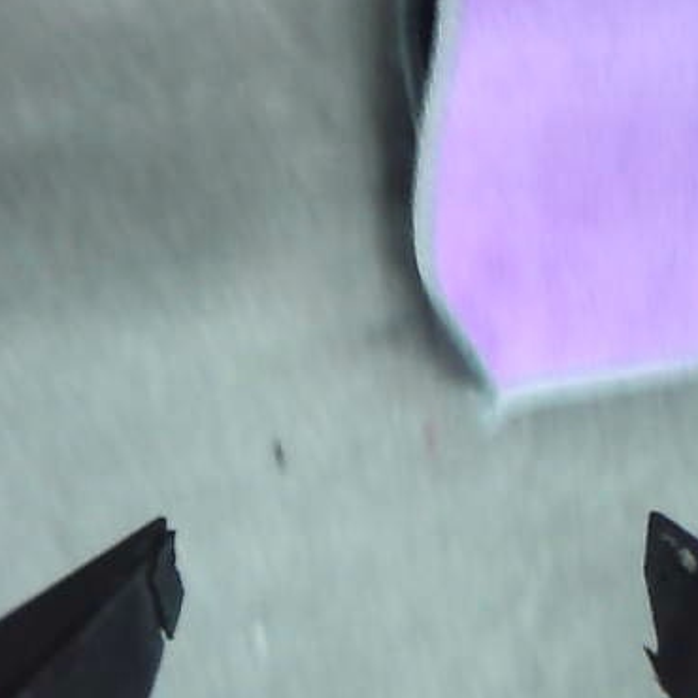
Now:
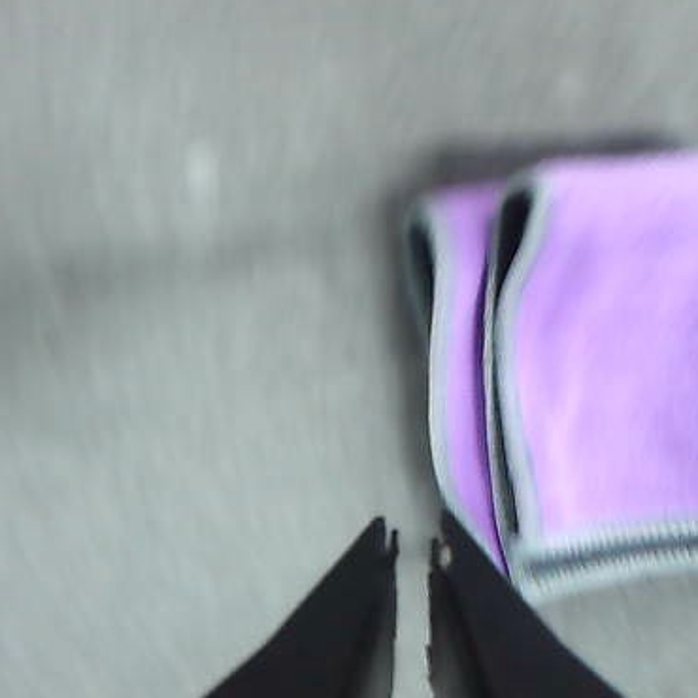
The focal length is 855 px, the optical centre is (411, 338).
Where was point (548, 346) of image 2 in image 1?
[551, 125]
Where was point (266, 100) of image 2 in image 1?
out of view
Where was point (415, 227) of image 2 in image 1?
out of view
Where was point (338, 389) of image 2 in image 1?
[309, 156]
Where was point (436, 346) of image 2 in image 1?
[426, 111]
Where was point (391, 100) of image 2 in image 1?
out of view
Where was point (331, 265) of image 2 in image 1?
[307, 4]
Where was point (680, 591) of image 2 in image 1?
[654, 407]
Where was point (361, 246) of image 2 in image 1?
out of view
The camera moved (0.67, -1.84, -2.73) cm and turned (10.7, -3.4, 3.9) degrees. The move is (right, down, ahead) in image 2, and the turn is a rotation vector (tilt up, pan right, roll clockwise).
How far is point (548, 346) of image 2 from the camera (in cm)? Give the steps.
In image 1: (551, 125)
Lens distortion: small
With the camera's turn undone = (551, 125) rotated by (-10.7, 3.4, -3.9) degrees = (590, 277)
Shift in y = 277 - 346 = -69 px
Pixels from centre = 277 - 338 = -61 px
Depth = (focal length · move down - pixels from centre · move ahead) / shift = (855 · (-1.84) - (-61) · (-2.73)) / (-69) = (-1573.2 - 166.53) / (-69) = -1739.73 / (-69) = 25.2 cm
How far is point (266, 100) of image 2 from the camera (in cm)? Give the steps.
In image 1: out of view, so can't triangulate
Depth ≈ 24.8 cm
